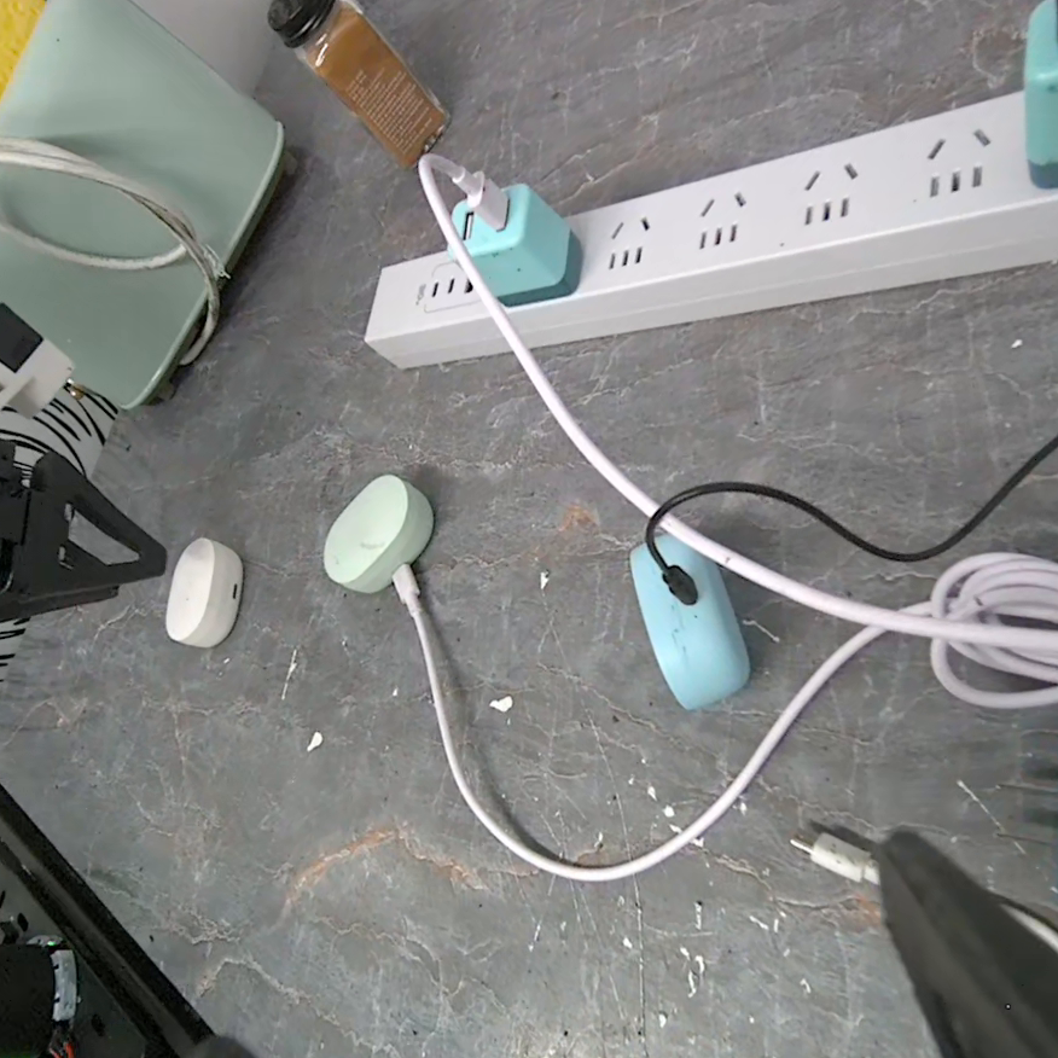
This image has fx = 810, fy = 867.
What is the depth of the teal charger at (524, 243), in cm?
36.4
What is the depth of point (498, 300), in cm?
38.7
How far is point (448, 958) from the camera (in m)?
0.320
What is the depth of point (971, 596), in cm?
26.5
